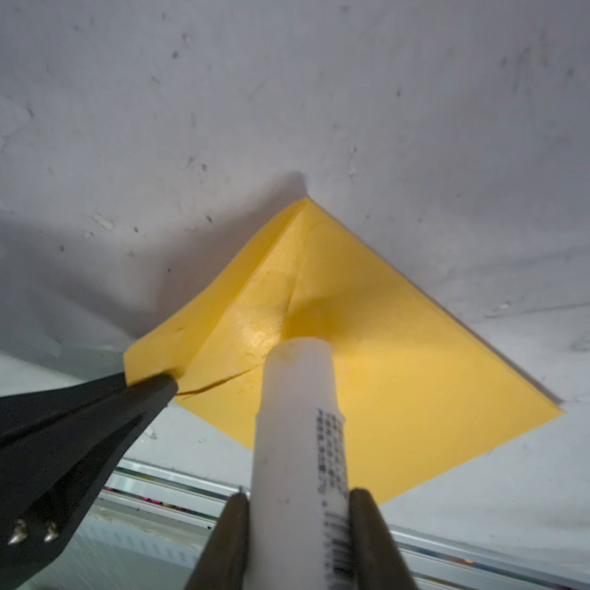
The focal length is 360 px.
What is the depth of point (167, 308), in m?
0.139
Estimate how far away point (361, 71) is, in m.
0.084
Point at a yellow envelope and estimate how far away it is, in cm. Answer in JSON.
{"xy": [432, 399], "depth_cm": 13.3}
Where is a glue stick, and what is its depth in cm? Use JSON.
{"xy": [300, 582], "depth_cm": 6.7}
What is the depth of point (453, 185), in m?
0.093
